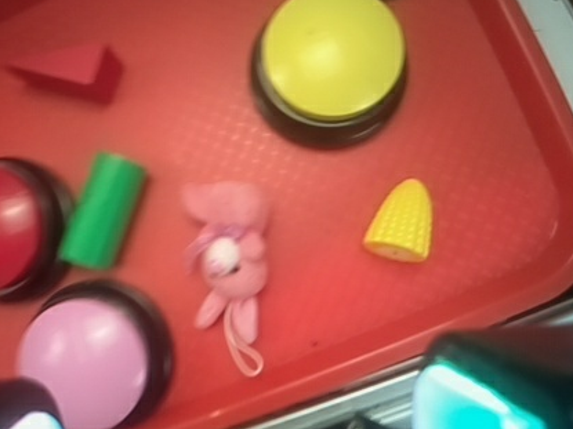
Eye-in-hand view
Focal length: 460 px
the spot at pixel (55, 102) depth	26.3 cm
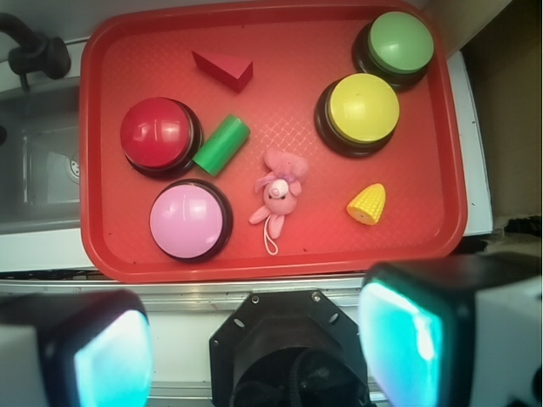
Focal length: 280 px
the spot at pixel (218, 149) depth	26.8 cm
